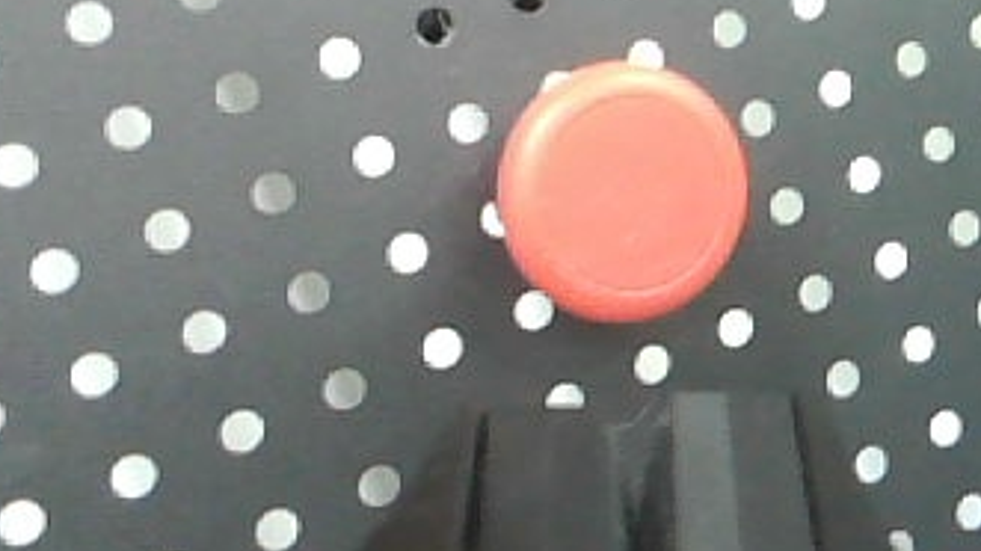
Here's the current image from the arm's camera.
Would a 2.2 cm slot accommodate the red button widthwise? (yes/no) no
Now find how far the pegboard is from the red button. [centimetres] ~8.2 cm
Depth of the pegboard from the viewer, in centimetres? Somewhere near 21.5 cm.
